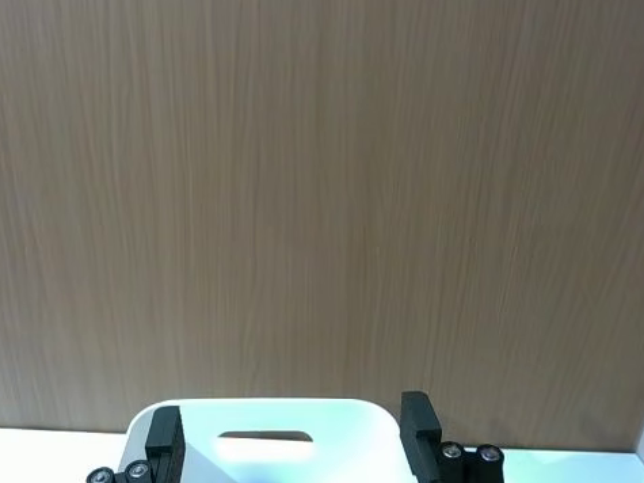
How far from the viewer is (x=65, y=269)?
447 millimetres

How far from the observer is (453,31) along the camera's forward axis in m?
0.382

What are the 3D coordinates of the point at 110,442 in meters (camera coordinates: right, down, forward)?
(-0.209, 0.199, 0.508)

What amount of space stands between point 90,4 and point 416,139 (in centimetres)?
25.6

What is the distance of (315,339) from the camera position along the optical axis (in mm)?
484

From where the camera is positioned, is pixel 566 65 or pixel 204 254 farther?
pixel 204 254

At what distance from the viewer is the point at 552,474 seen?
516 mm

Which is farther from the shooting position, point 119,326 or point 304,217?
point 119,326

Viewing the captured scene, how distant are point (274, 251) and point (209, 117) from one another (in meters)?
0.122

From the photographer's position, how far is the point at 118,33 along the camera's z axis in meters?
0.373

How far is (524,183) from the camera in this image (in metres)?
0.430

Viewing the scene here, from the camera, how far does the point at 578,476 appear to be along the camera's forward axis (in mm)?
515

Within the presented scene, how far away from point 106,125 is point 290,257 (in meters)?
0.180

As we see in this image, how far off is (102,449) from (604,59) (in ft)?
1.770

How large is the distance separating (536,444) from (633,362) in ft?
0.397

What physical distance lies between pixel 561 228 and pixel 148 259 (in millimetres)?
343

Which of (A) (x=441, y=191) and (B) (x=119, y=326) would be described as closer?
(A) (x=441, y=191)

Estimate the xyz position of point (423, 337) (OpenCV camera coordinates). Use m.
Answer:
(0.090, 0.086, 0.486)

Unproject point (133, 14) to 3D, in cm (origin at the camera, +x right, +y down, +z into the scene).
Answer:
(-13.3, -16.1, 36.9)

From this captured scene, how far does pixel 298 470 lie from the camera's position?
16.70 inches

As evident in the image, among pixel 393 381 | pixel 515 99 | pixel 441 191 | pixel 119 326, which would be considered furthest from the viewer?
pixel 393 381

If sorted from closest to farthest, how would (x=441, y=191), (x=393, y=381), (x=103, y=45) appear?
1. (x=103, y=45)
2. (x=441, y=191)
3. (x=393, y=381)

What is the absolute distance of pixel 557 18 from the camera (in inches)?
15.01
